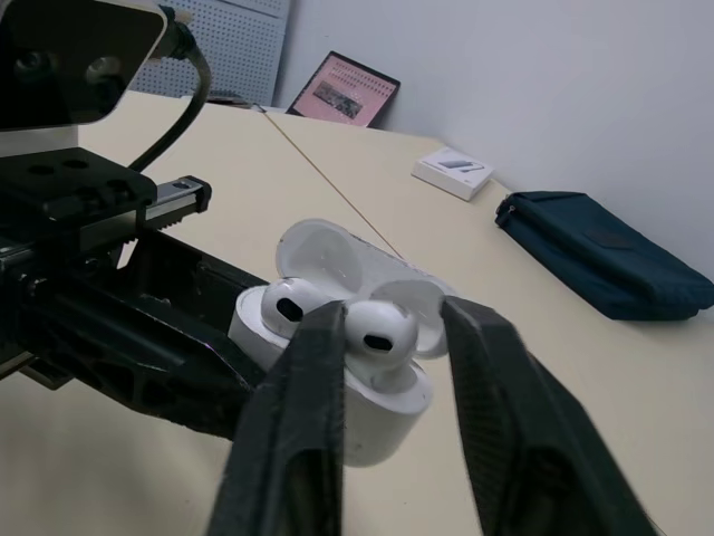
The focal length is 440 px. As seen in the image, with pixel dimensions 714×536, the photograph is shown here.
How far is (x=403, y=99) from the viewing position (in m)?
1.077

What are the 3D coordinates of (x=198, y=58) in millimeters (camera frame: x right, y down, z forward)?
(-57, -75, 152)

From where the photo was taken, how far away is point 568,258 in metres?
0.549

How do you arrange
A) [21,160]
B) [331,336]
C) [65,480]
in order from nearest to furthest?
[331,336]
[21,160]
[65,480]

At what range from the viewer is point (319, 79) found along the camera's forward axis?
1251 mm

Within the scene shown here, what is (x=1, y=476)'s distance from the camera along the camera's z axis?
0.600 feet

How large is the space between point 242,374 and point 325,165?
539 mm

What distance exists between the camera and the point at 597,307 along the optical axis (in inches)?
20.22

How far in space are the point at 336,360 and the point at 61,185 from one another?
0.307ft

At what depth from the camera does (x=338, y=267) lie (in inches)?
4.23

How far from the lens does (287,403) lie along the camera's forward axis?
0.063 m

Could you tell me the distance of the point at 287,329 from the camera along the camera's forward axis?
0.316ft

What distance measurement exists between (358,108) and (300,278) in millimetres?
1130

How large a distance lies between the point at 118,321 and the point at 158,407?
23 millimetres

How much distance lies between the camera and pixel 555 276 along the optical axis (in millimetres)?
556

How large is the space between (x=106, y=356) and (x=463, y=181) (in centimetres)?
64.8

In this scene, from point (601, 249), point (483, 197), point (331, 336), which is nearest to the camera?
point (331, 336)

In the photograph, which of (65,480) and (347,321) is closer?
(347,321)

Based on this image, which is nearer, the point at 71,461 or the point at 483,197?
the point at 71,461

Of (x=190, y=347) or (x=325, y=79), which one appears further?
(x=325, y=79)

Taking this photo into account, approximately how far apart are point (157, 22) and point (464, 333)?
0.119 meters

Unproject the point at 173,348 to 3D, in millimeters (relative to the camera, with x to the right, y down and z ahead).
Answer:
(-42, 18, 98)

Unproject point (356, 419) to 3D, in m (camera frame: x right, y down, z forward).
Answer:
(0.000, 0.033, 0.097)
